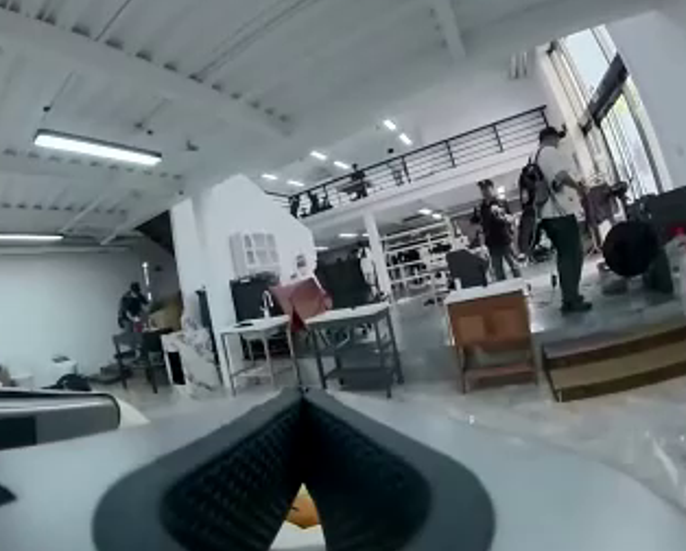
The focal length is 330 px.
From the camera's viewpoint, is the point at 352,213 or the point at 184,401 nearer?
the point at 184,401

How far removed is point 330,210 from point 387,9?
4584 millimetres

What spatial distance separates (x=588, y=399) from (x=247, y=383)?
3701 millimetres

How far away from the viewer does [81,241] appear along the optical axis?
525.0cm

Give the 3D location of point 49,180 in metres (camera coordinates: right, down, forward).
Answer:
(-3.780, -1.135, 3.171)

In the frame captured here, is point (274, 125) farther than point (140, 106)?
Yes

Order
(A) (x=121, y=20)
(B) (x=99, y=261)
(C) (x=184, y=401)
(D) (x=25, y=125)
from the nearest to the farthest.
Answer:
(A) (x=121, y=20) → (D) (x=25, y=125) → (C) (x=184, y=401) → (B) (x=99, y=261)

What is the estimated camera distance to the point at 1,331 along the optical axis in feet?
13.426

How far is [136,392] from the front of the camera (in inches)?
176.30

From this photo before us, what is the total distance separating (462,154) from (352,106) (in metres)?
3.955

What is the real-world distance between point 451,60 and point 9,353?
790.3 centimetres

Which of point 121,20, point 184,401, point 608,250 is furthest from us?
point 184,401

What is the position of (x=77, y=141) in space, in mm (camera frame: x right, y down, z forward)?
(-2221, -1085, 2100)

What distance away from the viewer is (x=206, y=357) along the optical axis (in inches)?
167.63

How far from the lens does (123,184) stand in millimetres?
3720

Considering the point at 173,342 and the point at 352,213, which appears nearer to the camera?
the point at 173,342

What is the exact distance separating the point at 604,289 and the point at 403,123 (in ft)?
14.917

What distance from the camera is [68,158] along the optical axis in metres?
2.910

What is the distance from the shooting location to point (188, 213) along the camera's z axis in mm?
4852

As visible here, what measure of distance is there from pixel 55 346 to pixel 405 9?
7.380 metres

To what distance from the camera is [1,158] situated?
88.81 inches

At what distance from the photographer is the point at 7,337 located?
4180 millimetres

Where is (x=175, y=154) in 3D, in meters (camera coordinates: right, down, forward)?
(-2.089, -1.499, 3.622)
